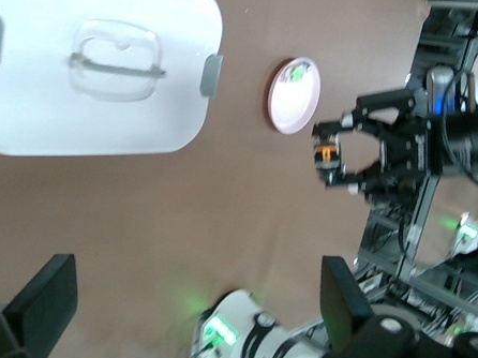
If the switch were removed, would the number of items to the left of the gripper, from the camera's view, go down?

no

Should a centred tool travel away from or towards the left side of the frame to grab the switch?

away from

